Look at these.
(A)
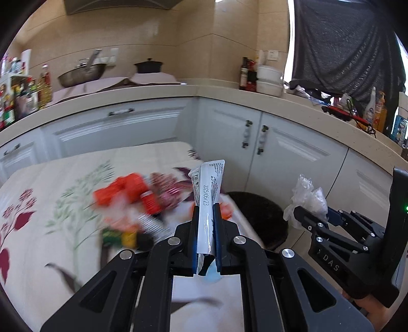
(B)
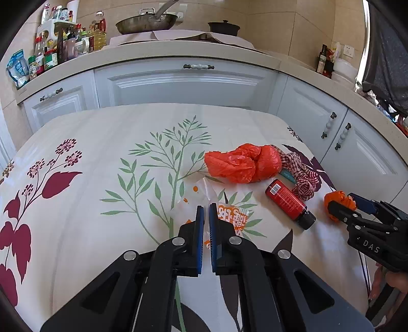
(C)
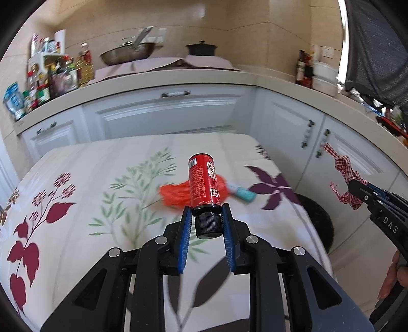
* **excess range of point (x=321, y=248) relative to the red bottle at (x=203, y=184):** 4.9 cm
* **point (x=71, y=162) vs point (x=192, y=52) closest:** Point (x=71, y=162)
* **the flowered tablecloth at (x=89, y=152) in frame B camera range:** 20.8 cm
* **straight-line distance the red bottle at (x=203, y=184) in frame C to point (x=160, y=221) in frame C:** 12.8 cm
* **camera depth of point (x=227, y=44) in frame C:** 92.1 cm
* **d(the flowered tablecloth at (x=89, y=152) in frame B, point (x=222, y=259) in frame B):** 25.8 cm
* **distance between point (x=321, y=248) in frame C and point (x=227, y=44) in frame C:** 134.7 cm
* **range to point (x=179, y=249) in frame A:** 7.1 cm
